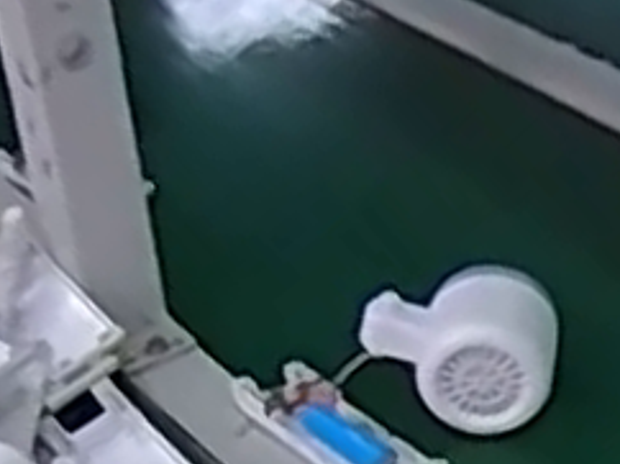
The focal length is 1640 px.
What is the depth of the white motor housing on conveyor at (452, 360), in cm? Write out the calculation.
Endpoints: (358, 338), (560, 338)
Actual size ≈ 8.8 cm
Size in the image = 560 − 358 = 202 px
Depth = focal length × actual size / size in the image = 1640 × 8.8 / 202 = 71.4 cm
